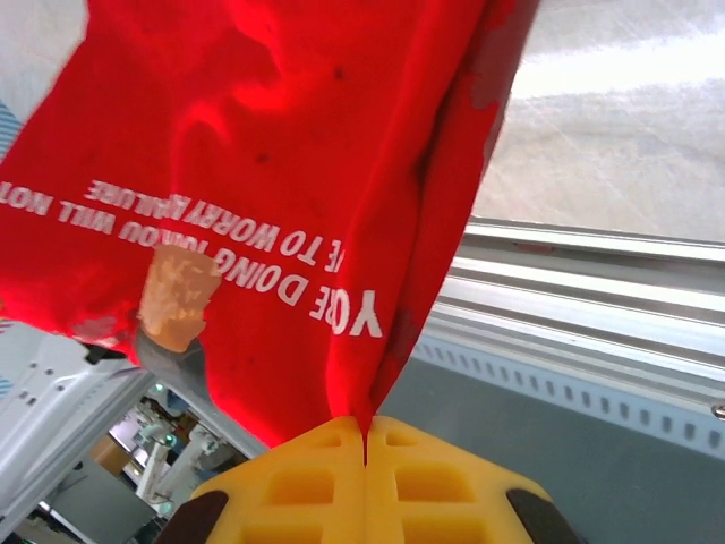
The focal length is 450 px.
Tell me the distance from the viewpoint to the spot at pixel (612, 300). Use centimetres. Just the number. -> 21.7
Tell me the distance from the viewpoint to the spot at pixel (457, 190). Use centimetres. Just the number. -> 10.9
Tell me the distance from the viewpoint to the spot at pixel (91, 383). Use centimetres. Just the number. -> 43.2
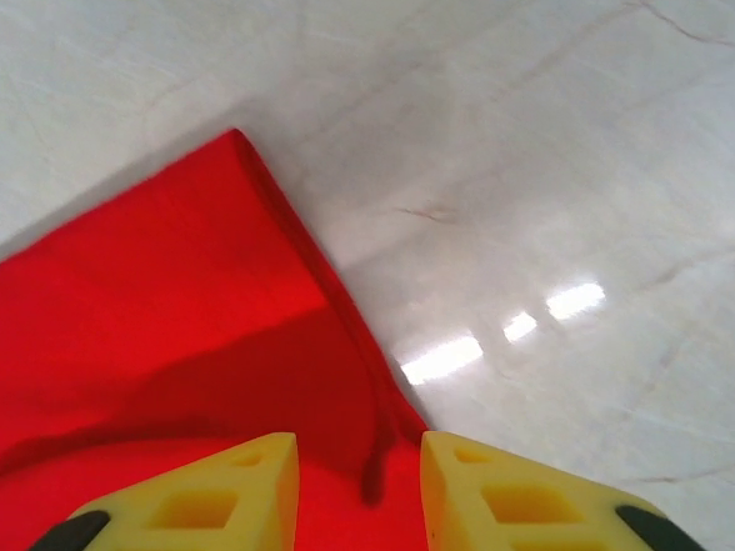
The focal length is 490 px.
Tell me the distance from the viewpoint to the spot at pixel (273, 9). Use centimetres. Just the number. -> 11.4
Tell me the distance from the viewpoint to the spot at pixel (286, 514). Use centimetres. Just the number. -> 8.0
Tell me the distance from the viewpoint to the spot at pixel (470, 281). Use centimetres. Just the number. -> 13.4
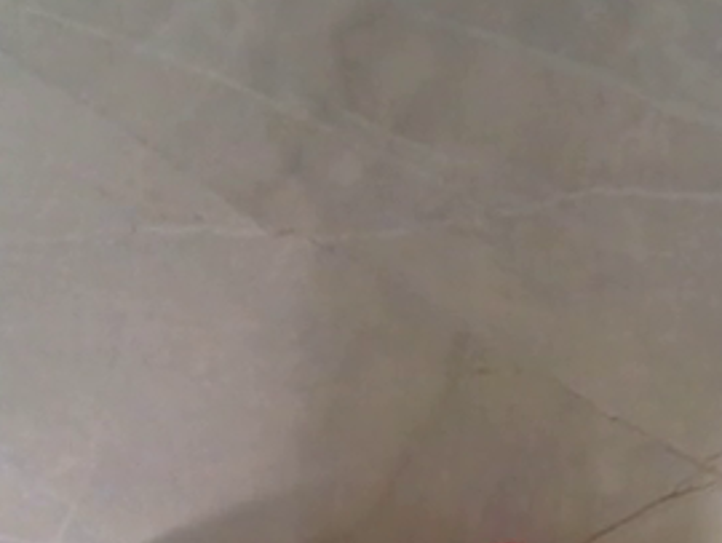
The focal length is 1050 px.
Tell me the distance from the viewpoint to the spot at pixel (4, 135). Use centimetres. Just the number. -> 9.6
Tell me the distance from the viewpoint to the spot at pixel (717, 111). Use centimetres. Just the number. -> 8.3
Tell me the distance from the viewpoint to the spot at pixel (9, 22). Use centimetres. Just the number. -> 9.2
